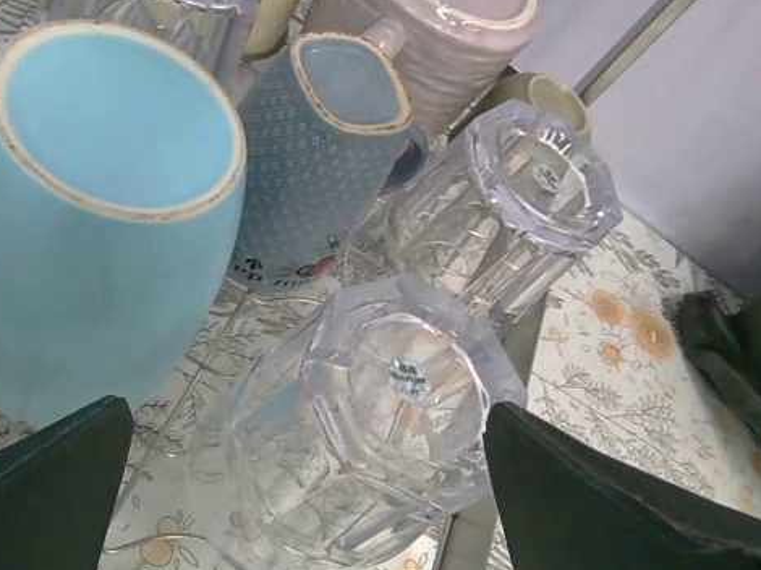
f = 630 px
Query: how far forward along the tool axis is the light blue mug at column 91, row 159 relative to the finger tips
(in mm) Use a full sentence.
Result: Only counting the approach direction, the light blue mug at column 91, row 159 is forward of the fingertip plane by 33 mm.
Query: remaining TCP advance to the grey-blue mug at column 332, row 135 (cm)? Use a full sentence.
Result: The forward offset of the grey-blue mug at column 332, row 135 from the gripper's fingertips along the tool axis is 9.5 cm.
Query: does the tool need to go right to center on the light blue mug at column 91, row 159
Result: Nope
